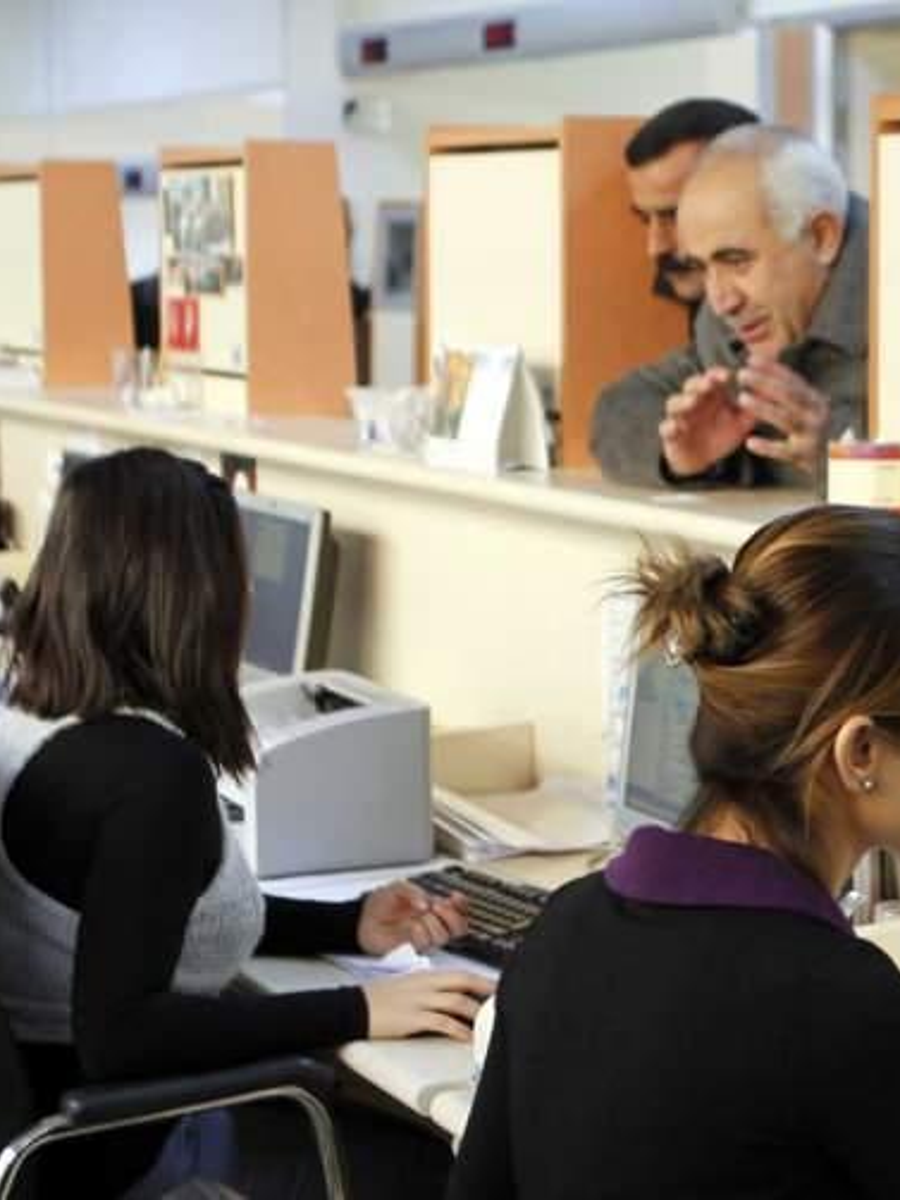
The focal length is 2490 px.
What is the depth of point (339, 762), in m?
2.768
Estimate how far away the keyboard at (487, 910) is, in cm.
255.5
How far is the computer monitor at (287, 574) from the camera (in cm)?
354.9
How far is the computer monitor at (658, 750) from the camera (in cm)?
259.4
